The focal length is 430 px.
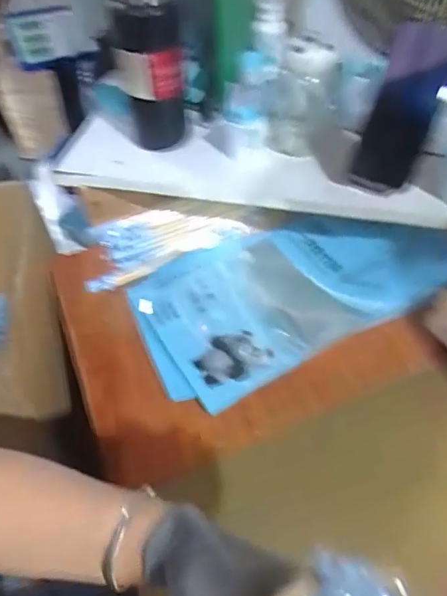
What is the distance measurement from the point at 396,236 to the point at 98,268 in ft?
1.365

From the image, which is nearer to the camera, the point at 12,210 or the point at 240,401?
the point at 240,401

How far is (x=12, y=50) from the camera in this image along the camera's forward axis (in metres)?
1.476

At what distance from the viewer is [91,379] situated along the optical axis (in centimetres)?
51.5

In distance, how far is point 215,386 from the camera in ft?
1.630

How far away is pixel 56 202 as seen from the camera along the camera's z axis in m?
1.025

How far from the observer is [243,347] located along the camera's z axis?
0.531 m

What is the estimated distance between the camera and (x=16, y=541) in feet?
0.893

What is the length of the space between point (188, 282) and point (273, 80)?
1.027 feet

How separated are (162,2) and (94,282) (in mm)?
345

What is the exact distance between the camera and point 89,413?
0.497 meters

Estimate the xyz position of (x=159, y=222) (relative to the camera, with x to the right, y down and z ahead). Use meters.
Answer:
(-0.095, -0.110, 0.644)

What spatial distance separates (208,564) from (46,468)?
143 millimetres

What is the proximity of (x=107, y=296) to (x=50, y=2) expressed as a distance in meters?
1.132

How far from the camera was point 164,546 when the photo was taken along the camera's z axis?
25.1cm

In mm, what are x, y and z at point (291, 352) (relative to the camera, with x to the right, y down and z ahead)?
(83, 67, 529)

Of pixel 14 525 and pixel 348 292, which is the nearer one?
pixel 14 525

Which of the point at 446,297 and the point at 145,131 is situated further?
the point at 145,131

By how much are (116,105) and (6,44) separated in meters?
1.120

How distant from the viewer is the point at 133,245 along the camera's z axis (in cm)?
63.4

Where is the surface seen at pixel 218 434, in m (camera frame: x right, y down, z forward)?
(-0.006, 0.150, 0.472)

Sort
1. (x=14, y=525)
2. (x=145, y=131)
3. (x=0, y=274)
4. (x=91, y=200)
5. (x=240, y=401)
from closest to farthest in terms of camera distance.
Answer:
(x=14, y=525) < (x=240, y=401) < (x=91, y=200) < (x=145, y=131) < (x=0, y=274)

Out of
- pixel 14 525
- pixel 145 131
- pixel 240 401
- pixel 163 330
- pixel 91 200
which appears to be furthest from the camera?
pixel 145 131
